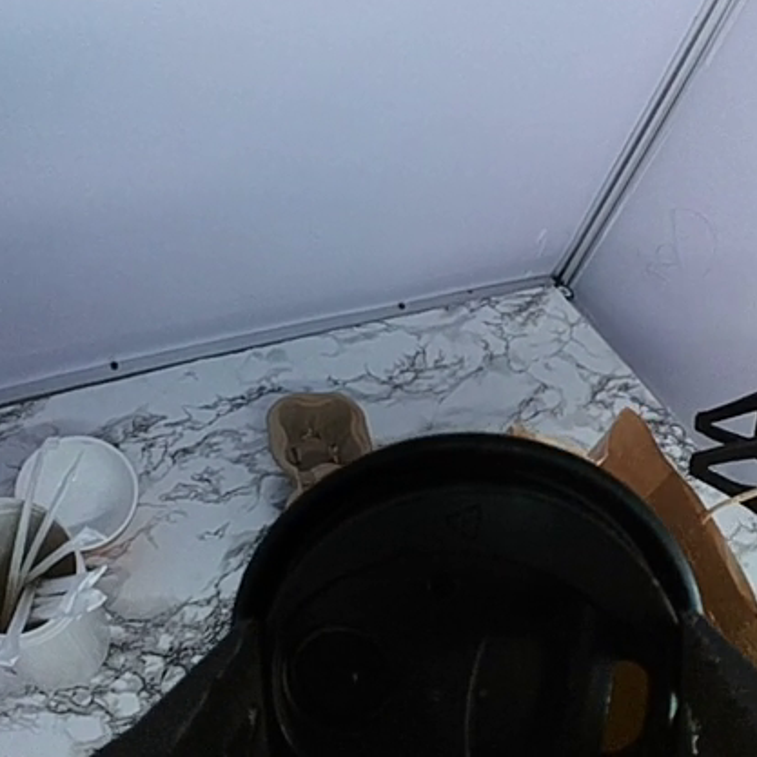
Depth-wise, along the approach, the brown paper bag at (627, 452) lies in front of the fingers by 25 cm.
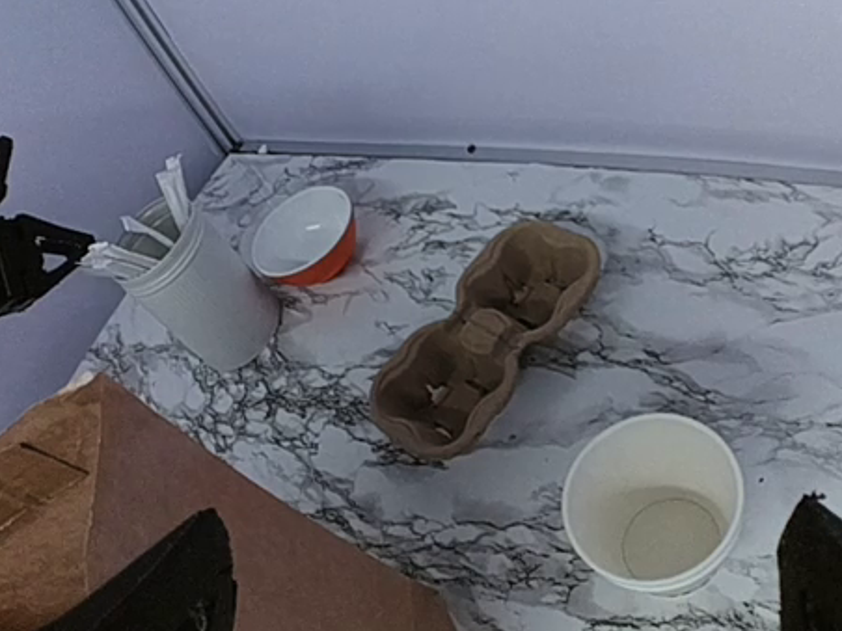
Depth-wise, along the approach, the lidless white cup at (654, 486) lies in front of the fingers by 19 cm.
